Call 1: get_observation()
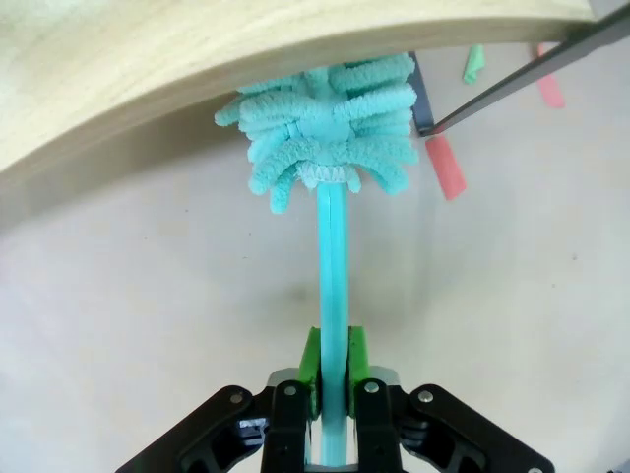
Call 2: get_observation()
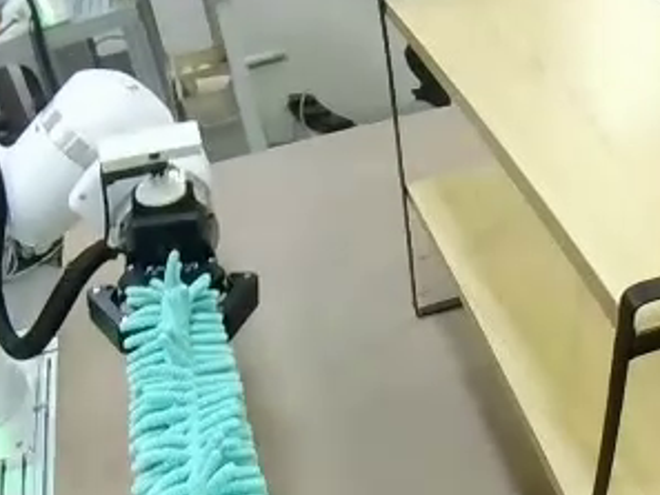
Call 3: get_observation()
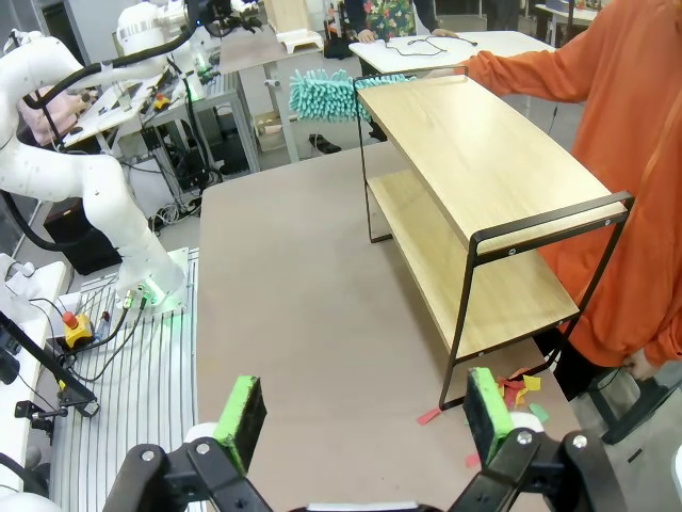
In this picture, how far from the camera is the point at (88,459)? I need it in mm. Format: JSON {"estimate_mm": 674}
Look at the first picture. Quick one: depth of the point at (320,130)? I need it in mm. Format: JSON {"estimate_mm": 105}
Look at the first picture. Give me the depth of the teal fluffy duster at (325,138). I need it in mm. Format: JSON {"estimate_mm": 106}
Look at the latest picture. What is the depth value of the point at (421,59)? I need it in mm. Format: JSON {"estimate_mm": 1621}
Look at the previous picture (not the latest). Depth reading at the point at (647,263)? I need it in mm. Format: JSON {"estimate_mm": 335}
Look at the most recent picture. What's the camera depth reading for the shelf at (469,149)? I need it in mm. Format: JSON {"estimate_mm": 423}
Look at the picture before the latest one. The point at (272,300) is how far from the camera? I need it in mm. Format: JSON {"estimate_mm": 875}
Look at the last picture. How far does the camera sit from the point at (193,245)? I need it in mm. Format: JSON {"estimate_mm": 2249}
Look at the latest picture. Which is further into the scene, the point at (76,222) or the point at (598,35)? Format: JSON {"estimate": "point at (76,222)"}
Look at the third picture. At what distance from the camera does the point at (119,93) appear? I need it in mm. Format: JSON {"estimate_mm": 2140}
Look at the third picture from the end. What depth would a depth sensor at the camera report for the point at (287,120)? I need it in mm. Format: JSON {"estimate_mm": 105}
